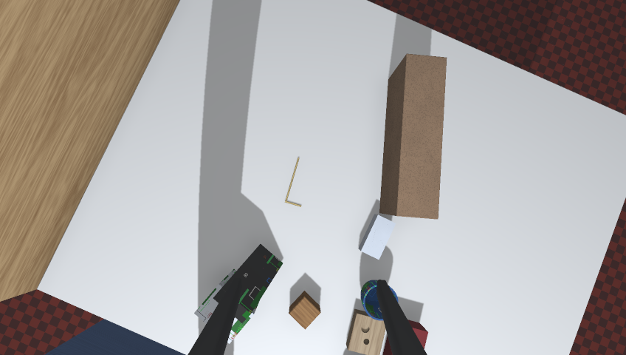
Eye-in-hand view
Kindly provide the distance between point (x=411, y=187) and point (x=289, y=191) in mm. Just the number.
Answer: 213
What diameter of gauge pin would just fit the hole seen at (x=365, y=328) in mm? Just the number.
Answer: 14
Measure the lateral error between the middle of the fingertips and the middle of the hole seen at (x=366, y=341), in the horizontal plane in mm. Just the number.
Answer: 221
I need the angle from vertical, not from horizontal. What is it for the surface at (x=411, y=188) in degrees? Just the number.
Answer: 90
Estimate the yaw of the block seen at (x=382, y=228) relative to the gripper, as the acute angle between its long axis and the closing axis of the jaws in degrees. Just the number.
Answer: 65
